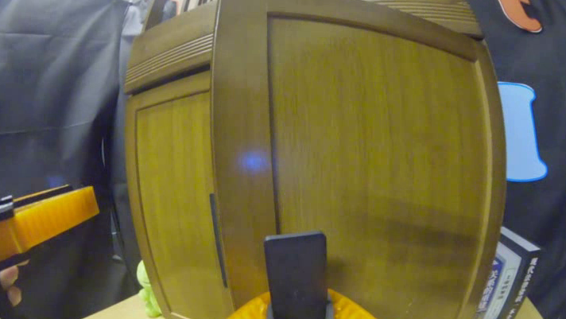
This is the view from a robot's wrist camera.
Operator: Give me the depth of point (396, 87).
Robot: I'd say 185 millimetres.
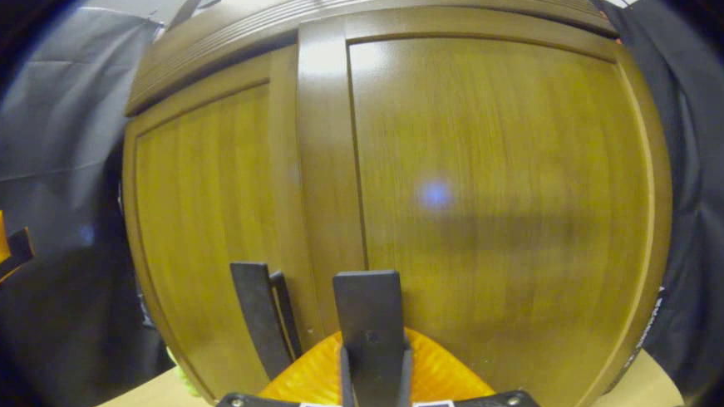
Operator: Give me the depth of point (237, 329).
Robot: I'd say 212 millimetres.
